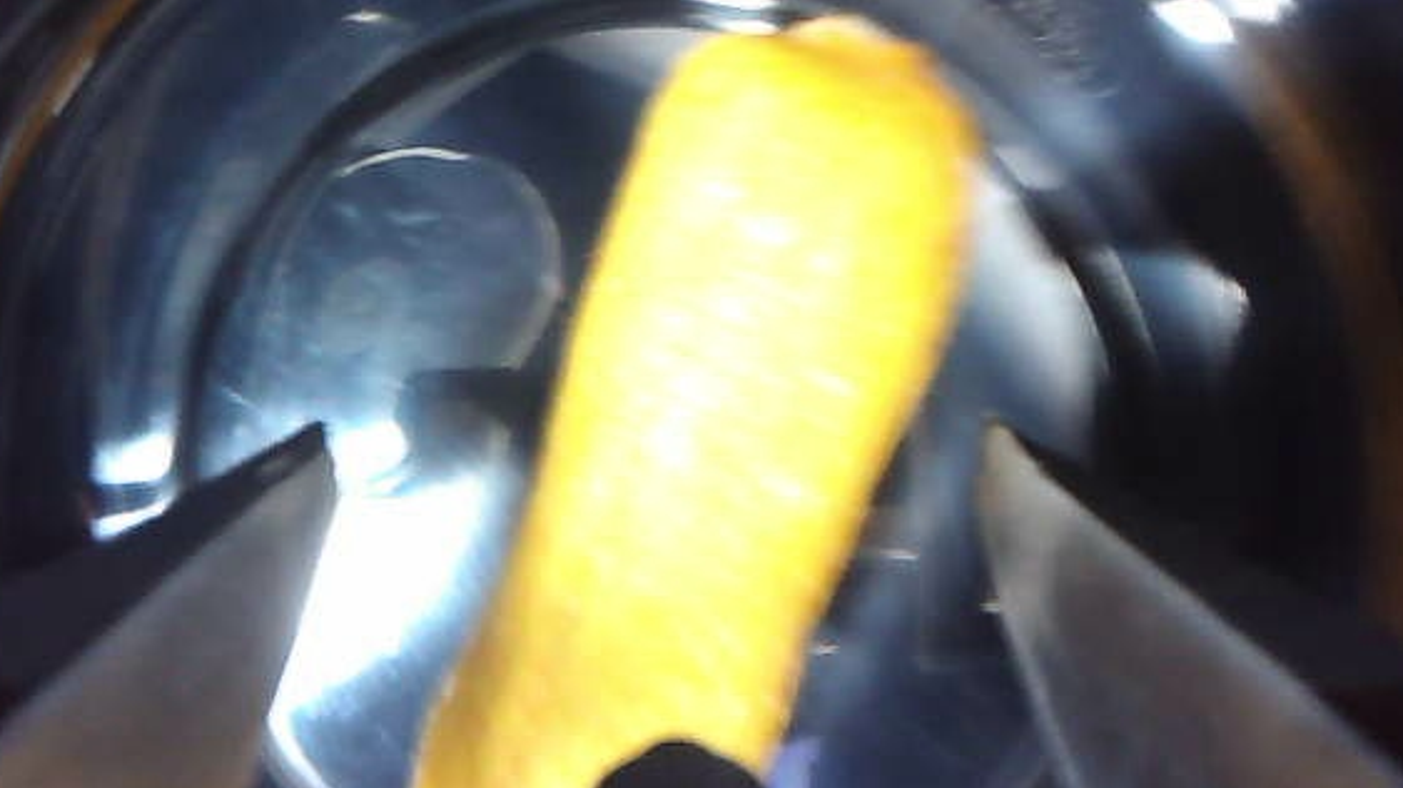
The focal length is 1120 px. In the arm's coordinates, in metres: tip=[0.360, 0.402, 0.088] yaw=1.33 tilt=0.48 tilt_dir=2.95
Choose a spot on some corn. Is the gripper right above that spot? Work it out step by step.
Corn: at (716, 412)
Where the gripper would land: (659, 450)
Offset right in the image ≈ 0.007 m
Offset up in the image ≈ 0.007 m
Image right, in the arm's axes = (cos(yaw), sin(yaw)) = (cos(1.33), sin(1.33)) = (0.238, 0.971)
Image up, in the arm's axes = (-sin(yaw), cos(yaw)) = (-0.971, 0.238)
Move = offset right × image right + offset up × image up = 0.007 × (0.238, 0.971) + 0.007 × (-0.971, 0.238) = (-0.005, 0.008) m
Target = tip + move = (0.360, 0.402) + (-0.005, 0.008) = (0.355, 0.410) m
Length of the move = √((-0.005)² + 0.008²) = 0.009 m
Lined up (within 0.02 m)? 0.009 < 0.02, so yes
